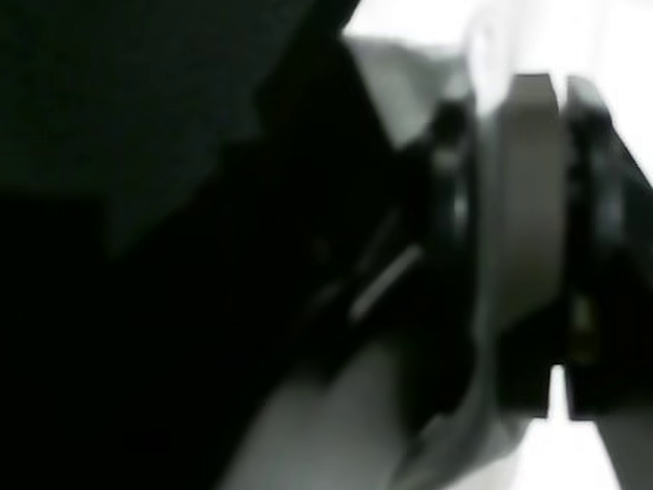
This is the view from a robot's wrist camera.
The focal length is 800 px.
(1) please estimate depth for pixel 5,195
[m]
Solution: 0.231
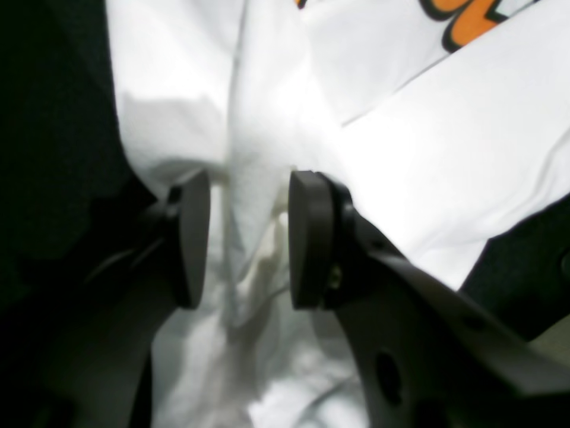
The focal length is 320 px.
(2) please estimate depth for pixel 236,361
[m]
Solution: 0.147
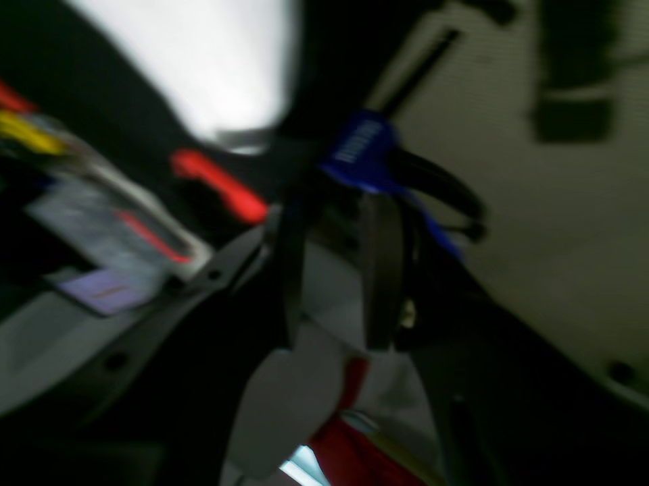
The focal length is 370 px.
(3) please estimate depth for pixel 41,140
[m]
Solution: 0.371
